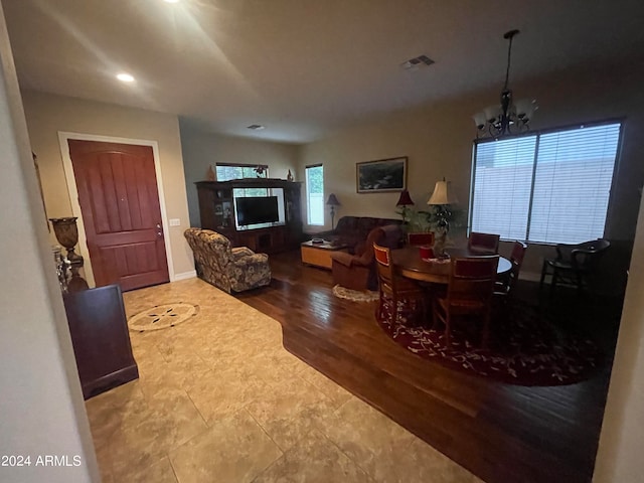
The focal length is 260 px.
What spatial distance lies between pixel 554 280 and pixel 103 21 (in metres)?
5.31

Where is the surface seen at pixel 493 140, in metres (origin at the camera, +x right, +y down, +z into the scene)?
(2.65, -1.56, 4.06)

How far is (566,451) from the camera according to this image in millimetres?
1466

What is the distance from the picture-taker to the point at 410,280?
2.82 meters

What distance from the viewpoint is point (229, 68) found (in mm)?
2932

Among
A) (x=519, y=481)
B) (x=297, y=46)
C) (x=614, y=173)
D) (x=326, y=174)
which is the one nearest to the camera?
(x=519, y=481)

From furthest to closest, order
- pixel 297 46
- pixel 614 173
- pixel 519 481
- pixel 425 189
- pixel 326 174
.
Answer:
1. pixel 326 174
2. pixel 425 189
3. pixel 614 173
4. pixel 297 46
5. pixel 519 481

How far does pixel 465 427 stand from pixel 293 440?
106cm

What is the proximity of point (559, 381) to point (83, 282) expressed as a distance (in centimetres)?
382

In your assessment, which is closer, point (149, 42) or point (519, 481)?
point (519, 481)

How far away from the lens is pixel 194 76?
10.1ft

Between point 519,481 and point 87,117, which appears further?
point 87,117

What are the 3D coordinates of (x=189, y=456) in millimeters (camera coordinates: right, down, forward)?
(-755, 1226, 1500)

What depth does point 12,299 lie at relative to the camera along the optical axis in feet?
1.94

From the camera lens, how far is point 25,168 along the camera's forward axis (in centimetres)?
60

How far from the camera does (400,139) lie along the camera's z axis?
202 inches

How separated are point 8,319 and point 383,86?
4.03 m

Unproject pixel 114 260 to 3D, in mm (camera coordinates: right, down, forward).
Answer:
(-3145, 282, 3979)

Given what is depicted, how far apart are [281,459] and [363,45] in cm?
336

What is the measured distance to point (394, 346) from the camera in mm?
2486

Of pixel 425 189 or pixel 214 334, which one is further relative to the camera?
pixel 425 189

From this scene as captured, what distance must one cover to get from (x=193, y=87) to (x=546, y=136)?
480 cm

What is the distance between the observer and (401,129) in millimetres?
5090
